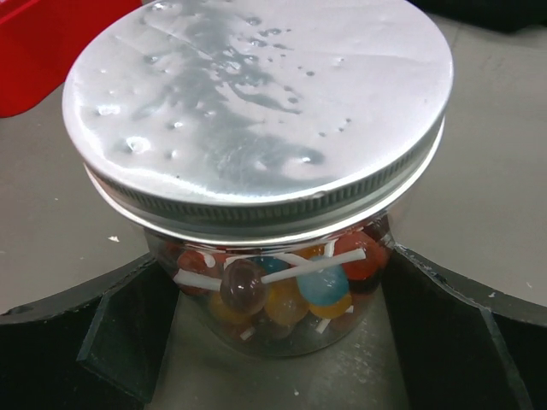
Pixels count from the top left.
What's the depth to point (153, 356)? 4.5 inches
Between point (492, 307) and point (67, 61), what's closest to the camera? point (492, 307)
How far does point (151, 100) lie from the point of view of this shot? 2.6 inches
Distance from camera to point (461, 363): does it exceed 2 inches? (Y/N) Y
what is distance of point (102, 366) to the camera 3.3 inches
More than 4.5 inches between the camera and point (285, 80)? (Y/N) N
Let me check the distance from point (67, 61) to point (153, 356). 10.2 inches
